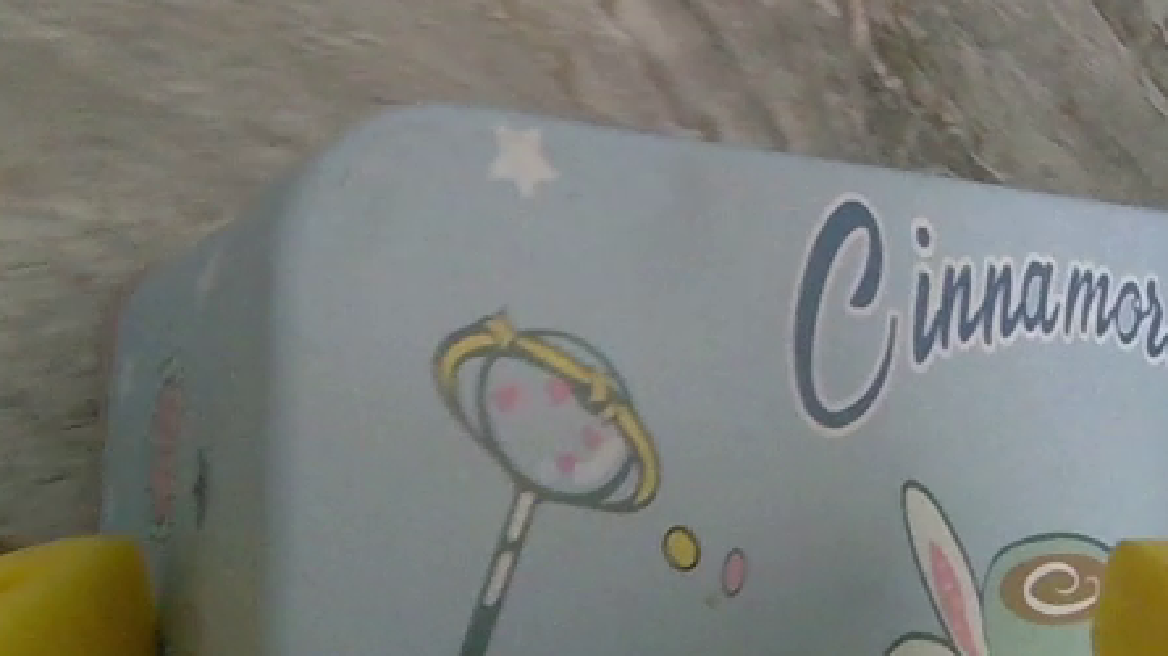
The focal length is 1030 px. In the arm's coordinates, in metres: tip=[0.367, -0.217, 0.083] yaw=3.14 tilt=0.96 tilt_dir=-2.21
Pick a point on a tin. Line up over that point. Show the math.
Tin: pixel (754, 450)
Where the gripper would land: (611, 591)
Error right in the picture ≈ 0.008 m
Error up in the picture ≈ 0.012 m
Picture right, in the arm's axes = (cos(yaw), sin(yaw)) = (cos(3.14), sin(3.14)) = (-1.000, 0.002)
Picture up, in the arm's axes = (-sin(yaw), cos(yaw)) = (-0.002, -1.000)
Move = error right × picture right + error up × picture up = 0.008 × (-1.000, 0.002) + 0.012 × (-0.002, -1.000) = (-0.008, -0.012) m
Goal = tip + move = (0.367, -0.217) + (-0.008, -0.012) = (0.359, -0.229) m
Distance to move = √((-0.008)² + (-0.012)²) = 0.014 m
Already lined up (within 0.02 m)? 0.014 < 0.02, so yes
